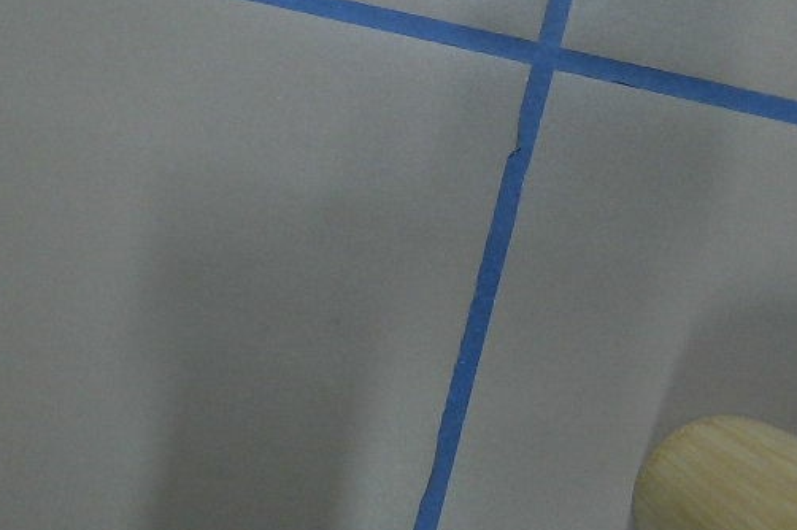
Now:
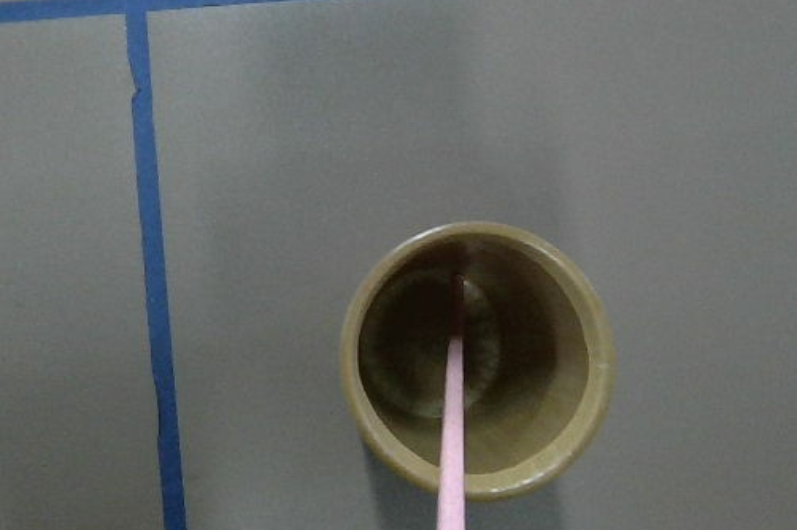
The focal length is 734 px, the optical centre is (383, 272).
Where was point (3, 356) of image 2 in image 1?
[304, 363]
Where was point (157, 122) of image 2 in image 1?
[526, 187]
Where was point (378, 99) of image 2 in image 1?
[762, 237]
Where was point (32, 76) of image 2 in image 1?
[420, 101]
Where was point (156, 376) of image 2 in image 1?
[439, 436]
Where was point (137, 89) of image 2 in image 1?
[517, 147]
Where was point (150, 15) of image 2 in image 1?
[556, 74]
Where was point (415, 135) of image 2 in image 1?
[787, 288]
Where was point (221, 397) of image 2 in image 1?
[494, 479]
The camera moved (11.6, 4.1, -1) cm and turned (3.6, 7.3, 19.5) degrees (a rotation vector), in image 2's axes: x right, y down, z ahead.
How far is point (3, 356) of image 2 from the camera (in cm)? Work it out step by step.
Match in image 1: (304, 363)
Lens distortion: small
Without the rotation = (304, 363) rotated by (-3.6, -7.3, -19.5) degrees = (252, 450)
Parallax in x = 252 - 3 = 249 px
Pixels from centre = 252 - 383 = -131 px
Depth = (focal length * move right - pixels from centre * move ahead) / parallax = (734 * 11.6 - (-131) * (-1)) / 249 = (8514.4 - 131) / 249 = 8383.4 / 249 = 33.7 cm
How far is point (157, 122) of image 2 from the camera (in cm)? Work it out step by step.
Match in image 1: (526, 187)
Lens distortion: small
Without the rotation = (526, 187) rotated by (-3.6, -7.3, -19.5) degrees = (404, 207)
Parallax in x = 404 - 157 = 247 px
Pixels from centre = 404 - 383 = 21 px
Depth = (focal length * move right - pixels from centre * move ahead) / parallax = (734 * 11.6 - 21 * (-1)) / 247 = (8514.4 - (-21)) / 247 = 8535.4 / 247 = 34.6 cm
